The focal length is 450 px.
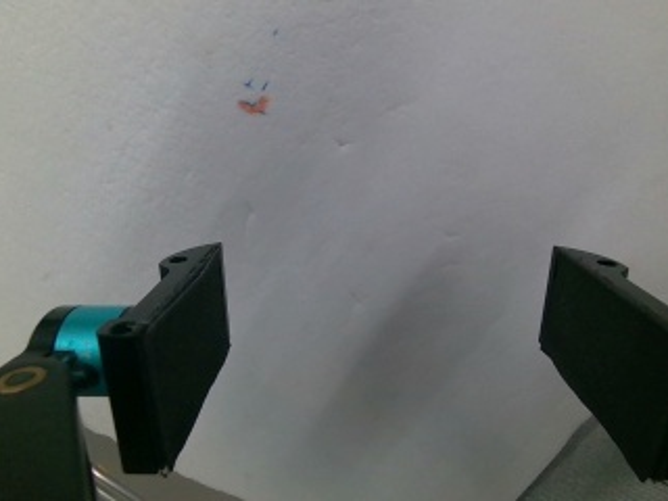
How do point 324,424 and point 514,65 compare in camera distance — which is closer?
point 514,65

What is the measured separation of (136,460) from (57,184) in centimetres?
11.2

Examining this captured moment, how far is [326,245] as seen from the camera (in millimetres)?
141

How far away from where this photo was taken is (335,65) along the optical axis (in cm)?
13.0

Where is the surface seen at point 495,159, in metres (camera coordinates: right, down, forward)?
(0.047, -0.026, 0.130)

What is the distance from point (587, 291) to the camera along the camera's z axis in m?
0.087

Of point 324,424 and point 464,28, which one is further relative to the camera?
point 324,424

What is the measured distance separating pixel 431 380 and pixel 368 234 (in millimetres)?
52

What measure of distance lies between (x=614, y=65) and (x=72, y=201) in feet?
0.550

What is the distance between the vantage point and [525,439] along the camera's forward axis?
0.148m

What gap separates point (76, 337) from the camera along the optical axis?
7.6cm

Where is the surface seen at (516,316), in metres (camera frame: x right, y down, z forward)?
(0.056, 0.020, 0.139)

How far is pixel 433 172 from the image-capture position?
5.22 inches

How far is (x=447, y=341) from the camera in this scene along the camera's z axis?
0.143 metres

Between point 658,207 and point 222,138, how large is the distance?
0.129 metres

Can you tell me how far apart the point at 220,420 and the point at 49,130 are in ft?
0.365

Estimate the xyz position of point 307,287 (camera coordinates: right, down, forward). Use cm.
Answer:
(-0.8, 1.2, 14.5)

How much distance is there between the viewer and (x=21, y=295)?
15.8 centimetres

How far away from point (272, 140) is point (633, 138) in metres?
0.103

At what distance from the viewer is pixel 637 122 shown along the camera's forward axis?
0.405 ft

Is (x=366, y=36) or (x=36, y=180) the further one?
(x=36, y=180)
